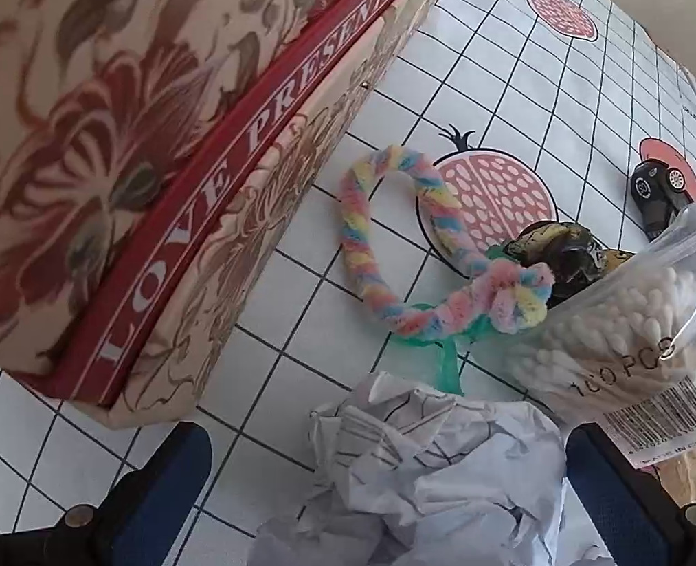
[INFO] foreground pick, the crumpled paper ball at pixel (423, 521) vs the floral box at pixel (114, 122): floral box
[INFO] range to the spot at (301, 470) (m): 0.124
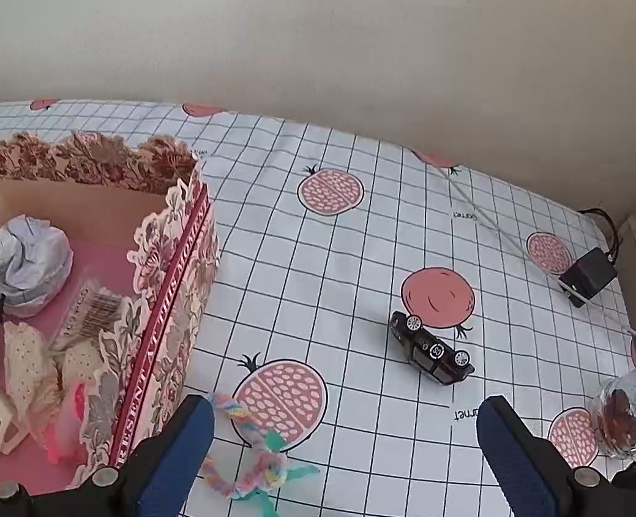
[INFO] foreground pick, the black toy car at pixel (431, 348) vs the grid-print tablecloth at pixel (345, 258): black toy car
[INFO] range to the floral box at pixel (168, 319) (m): 0.194
